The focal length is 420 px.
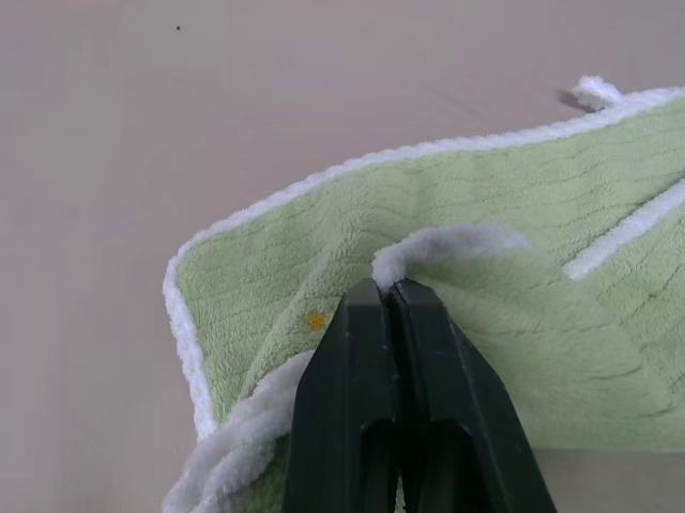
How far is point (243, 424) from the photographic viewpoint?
2.95 inches

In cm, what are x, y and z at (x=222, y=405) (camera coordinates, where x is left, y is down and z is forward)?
(3.0, 3.7, 10.4)

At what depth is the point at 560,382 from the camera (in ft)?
0.301

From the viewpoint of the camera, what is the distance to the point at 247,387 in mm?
100

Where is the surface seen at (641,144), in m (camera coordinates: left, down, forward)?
(-0.103, -0.039, 0.144)

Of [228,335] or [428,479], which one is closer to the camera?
[428,479]

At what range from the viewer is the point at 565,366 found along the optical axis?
93mm

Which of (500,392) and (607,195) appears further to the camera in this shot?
(607,195)

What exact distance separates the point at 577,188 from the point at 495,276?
0.196 ft

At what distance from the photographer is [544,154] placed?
0.470 feet

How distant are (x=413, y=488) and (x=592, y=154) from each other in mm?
130

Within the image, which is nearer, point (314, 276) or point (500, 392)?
point (500, 392)

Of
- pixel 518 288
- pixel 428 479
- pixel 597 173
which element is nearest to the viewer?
pixel 428 479

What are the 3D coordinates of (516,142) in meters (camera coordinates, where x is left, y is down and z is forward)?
(-0.060, -0.040, 0.146)

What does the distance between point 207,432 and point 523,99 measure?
0.559 ft

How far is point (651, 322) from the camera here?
0.105m

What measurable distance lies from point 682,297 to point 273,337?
106mm

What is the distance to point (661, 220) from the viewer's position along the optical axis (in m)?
0.125

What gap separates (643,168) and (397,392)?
12.8 centimetres

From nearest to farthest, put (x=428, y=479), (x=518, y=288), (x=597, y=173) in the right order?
1. (x=428, y=479)
2. (x=518, y=288)
3. (x=597, y=173)

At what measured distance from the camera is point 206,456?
0.247 ft

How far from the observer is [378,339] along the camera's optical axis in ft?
0.228
